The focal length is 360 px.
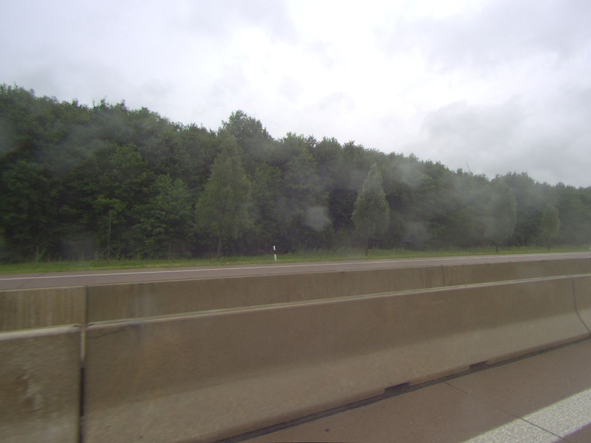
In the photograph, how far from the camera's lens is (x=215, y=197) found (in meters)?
31.5

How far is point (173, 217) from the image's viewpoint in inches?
1521

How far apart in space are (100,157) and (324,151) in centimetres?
3014

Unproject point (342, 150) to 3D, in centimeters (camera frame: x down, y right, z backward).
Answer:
(-1000, 699, -5318)

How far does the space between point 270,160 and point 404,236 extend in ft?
75.8

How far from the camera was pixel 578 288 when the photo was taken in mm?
5190

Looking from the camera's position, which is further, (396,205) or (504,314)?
(396,205)

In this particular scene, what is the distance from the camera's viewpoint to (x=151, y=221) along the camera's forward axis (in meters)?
38.0

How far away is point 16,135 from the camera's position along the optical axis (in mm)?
34204

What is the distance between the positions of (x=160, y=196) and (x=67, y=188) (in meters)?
8.50

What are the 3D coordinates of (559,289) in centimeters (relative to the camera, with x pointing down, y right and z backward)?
(93, 374, -496)

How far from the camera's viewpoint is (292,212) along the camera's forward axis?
152 ft

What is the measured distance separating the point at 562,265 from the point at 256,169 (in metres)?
37.9

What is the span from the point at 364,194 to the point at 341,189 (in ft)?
39.5

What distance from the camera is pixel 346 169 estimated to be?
51.5 m

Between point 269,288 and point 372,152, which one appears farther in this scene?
point 372,152

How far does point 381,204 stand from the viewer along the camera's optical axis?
4017 cm

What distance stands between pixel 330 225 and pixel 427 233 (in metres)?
17.7

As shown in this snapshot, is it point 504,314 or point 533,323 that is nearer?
point 504,314

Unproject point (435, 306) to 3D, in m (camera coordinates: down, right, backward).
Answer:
(0.86, 1.48, -3.77)

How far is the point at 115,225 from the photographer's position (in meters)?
37.5

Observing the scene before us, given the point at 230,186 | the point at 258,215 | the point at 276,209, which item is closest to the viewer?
the point at 230,186

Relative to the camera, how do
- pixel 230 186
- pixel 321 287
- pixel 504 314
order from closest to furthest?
1. pixel 504 314
2. pixel 321 287
3. pixel 230 186
